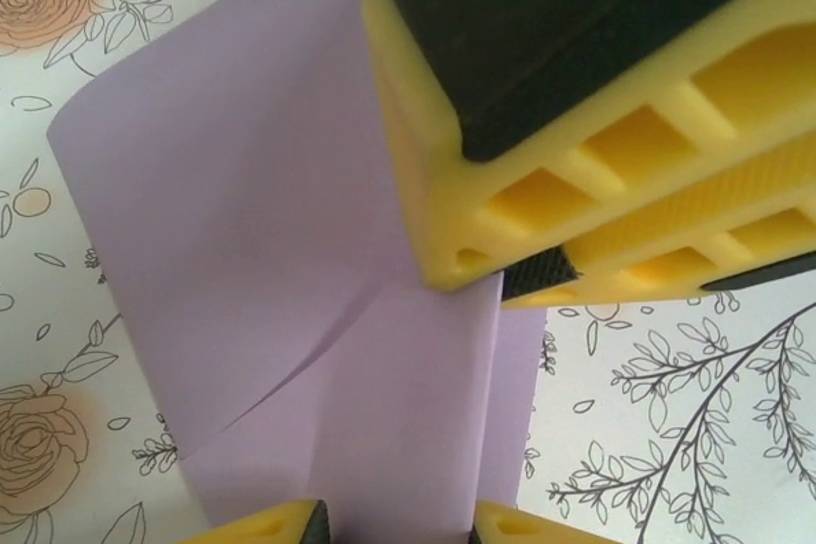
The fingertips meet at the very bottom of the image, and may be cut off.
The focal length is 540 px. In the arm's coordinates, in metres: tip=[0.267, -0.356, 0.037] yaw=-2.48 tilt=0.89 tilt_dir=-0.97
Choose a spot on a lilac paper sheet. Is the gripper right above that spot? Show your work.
Lilac paper sheet: pixel (311, 375)
Where the gripper would land: (391, 525)
Error right in the picture: about -0.016 m
Error up in the picture: about 0.034 m
Picture right, in the arm's axes = (cos(yaw), sin(yaw)) = (cos(-2.48), sin(-2.48)) = (-0.789, -0.614)
Picture up, in the arm's axes = (-sin(yaw), cos(yaw)) = (0.614, -0.789)
Move = error right * picture right + error up * picture up = -0.016 * (-0.789, -0.614) + 0.034 * (0.614, -0.789) = (0.034, -0.017) m
Target = tip + move = (0.267, -0.356) + (0.034, -0.017) = (0.301, -0.373) m
Length of the move = sqrt(0.034^2 + (-0.017)^2) = 0.038 m
Lined up (within 0.02 m)? 0.038 >= 0.02, so no
